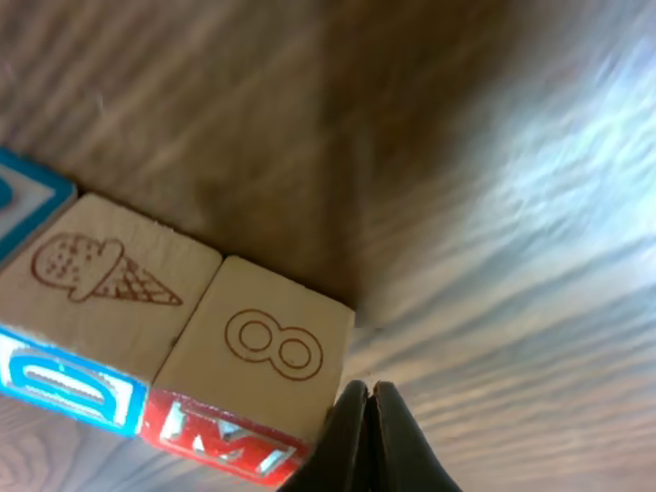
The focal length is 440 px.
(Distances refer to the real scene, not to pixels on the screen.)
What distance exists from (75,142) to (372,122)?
5.5cm

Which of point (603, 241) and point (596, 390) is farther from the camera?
point (596, 390)

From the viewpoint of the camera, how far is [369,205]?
78mm

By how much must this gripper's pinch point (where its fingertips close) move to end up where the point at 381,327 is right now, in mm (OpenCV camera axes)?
(4, -16, 7)

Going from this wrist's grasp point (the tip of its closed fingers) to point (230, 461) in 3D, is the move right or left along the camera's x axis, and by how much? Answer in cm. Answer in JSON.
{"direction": "left", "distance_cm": 2.7}

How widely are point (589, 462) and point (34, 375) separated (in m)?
0.142

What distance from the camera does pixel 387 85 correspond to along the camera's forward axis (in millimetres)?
63

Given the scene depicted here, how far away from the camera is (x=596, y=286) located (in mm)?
78

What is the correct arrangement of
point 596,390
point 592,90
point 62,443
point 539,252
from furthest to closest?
point 62,443
point 596,390
point 539,252
point 592,90

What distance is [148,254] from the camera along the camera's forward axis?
90mm

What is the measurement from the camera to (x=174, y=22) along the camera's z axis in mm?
65

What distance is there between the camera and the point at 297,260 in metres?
0.092

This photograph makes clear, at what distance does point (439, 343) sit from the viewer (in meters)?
0.101

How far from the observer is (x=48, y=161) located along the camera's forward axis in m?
0.089

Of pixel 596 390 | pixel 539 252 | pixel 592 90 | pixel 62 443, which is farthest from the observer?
pixel 62 443

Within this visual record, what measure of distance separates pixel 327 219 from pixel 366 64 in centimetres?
3.0

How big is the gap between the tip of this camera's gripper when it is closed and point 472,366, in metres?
0.029

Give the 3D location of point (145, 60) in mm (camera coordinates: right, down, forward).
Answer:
(-28, -28, 70)

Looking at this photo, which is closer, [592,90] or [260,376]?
[592,90]

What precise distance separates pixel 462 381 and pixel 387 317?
3.0cm

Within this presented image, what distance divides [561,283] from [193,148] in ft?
0.235

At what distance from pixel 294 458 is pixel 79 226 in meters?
0.060

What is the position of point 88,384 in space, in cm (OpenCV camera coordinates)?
(-4.3, 2.5, 8.3)

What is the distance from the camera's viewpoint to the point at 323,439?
6.8 centimetres

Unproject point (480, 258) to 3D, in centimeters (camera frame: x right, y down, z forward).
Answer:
(2.9, 0.2, 8.1)

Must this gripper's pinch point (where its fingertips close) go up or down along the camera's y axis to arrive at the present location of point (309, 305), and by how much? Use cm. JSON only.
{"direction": "up", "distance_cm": 2.2}
